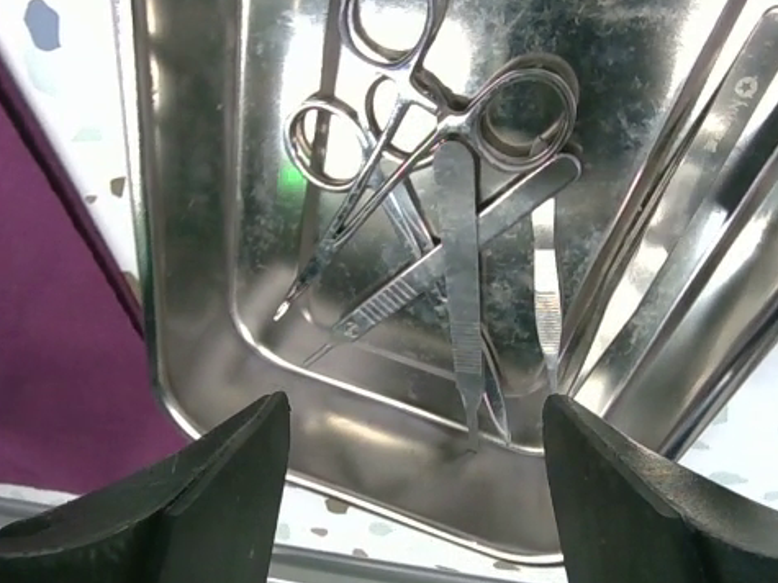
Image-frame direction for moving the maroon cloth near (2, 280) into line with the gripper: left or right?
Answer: right
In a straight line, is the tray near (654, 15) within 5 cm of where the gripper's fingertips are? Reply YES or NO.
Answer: NO
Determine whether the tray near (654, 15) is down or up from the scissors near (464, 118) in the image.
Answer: up
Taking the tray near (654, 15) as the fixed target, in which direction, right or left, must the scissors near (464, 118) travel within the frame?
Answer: right
